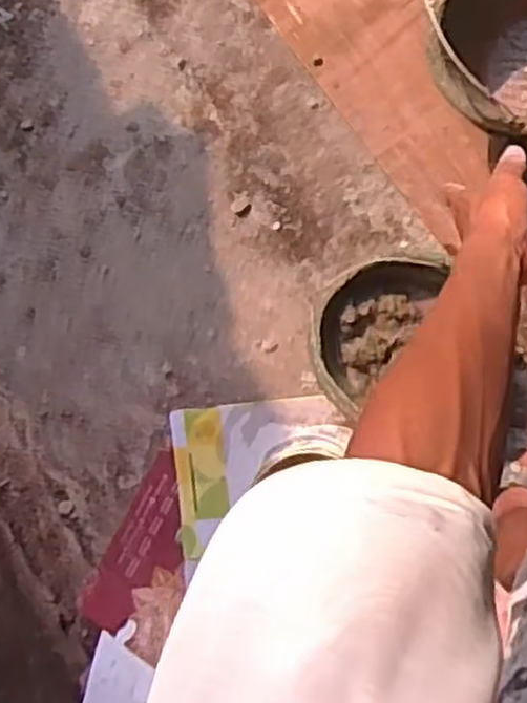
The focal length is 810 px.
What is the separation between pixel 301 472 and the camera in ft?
1.33

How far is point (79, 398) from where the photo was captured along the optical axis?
1349 mm

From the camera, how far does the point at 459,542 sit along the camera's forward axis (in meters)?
0.35

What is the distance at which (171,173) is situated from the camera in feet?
4.17

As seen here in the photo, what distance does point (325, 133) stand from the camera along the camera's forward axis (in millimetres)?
1213

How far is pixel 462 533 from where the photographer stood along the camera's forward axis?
36.1 centimetres

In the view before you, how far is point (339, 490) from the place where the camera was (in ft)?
1.26

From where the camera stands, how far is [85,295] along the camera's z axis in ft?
4.35

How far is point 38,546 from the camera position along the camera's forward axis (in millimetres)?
1359

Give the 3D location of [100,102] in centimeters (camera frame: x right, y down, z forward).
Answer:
(-26.4, -40.7, 126.7)

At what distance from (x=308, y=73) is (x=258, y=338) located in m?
0.42

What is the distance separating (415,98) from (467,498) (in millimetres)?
935

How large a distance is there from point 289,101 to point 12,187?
0.48 meters

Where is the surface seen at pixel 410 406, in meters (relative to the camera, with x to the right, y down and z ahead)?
(0.076, 0.025, 0.423)

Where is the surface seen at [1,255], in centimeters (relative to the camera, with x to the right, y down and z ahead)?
(-43.0, -16.5, 133.0)
